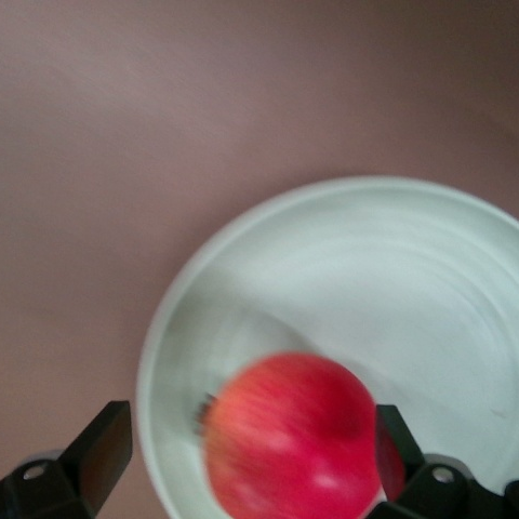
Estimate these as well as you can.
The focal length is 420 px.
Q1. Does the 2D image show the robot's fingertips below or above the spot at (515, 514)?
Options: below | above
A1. above

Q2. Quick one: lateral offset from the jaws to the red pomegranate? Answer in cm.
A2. Right by 1.3 cm.

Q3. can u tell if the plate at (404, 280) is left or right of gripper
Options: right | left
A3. right

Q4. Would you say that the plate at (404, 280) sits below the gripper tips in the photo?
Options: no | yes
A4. no

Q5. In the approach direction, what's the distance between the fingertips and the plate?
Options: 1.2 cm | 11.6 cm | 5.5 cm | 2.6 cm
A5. 5.5 cm

